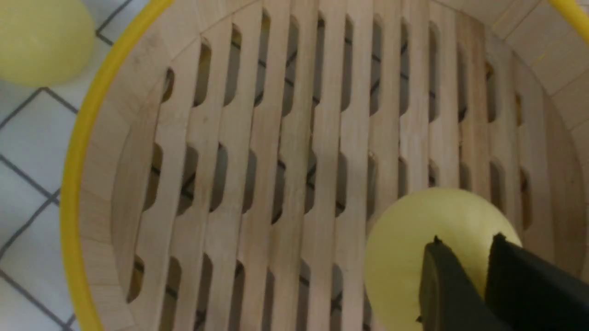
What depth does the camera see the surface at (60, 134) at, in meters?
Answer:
Estimated at 0.226 m.
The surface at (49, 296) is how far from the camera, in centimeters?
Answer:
It's 20.5 cm away.
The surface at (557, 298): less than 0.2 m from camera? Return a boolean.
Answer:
True
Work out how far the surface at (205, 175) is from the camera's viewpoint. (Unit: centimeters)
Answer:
The depth is 21.3 cm.
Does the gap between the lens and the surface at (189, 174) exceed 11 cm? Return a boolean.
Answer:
True
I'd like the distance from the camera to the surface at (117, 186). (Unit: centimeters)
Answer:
I'd estimate 20.8 cm.
